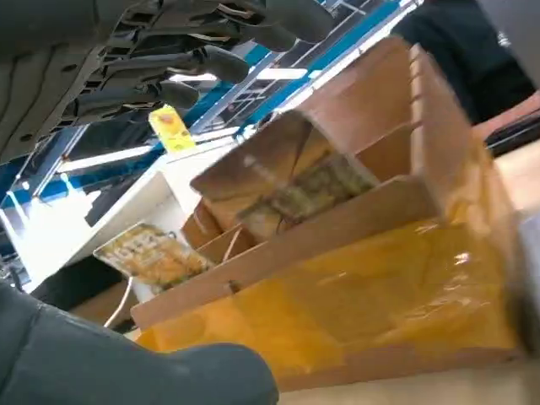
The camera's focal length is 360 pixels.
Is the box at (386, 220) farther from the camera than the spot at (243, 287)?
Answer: no
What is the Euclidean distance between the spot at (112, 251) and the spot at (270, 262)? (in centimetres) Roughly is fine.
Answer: 8 cm
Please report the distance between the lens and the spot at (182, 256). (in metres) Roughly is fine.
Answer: 0.17 m
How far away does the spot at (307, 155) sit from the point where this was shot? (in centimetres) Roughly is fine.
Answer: 11 cm
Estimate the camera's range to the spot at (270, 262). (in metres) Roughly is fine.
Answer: 0.14 m
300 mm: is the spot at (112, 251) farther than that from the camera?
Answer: no
